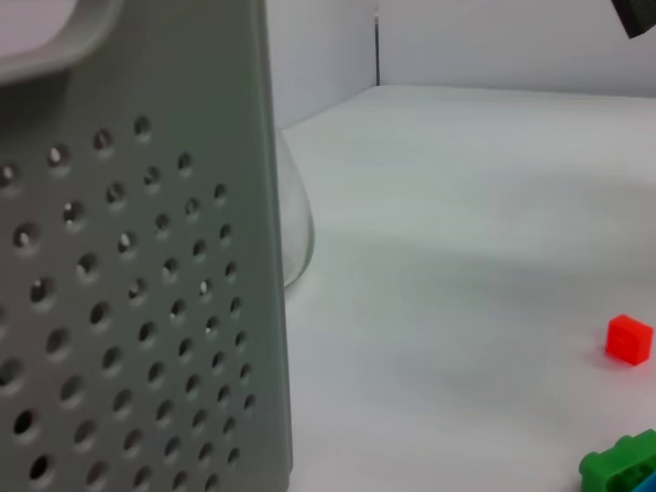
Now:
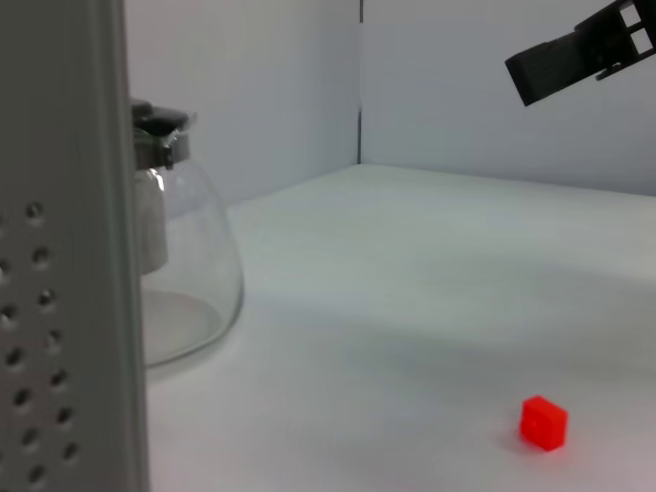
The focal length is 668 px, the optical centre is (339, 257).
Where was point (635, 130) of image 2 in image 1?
out of view
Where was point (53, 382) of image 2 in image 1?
[236, 344]
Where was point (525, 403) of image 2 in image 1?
[611, 322]
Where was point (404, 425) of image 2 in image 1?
[494, 350]
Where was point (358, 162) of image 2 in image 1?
[377, 83]
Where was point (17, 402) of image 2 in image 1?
[214, 365]
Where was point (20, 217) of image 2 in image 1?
[210, 199]
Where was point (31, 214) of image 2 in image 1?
[217, 195]
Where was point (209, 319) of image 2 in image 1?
[286, 261]
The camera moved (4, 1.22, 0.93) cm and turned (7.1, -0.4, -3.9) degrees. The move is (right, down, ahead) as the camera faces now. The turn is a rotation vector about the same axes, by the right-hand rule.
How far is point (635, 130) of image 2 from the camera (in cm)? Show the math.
Match in image 1: out of view, so can't triangulate
Depth by eye ~ 68.3 cm
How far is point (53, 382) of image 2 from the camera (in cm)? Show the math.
Match in image 1: (236, 344)
Lens distortion: small
Corrected for the turn = (236, 344) rotated by (-7.1, 0.4, 3.9) degrees = (230, 422)
Parallax in x = 230 - 53 = 177 px
Pixels from centre = 230 - 339 = -109 px
Depth = (focal length * move right - pixels from centre * move ahead) / parallax = (668 * 4 - (-109) * 0.93) / 177 = (2672 - (-101.37)) / 177 = 2773.37 / 177 = 15.7 cm
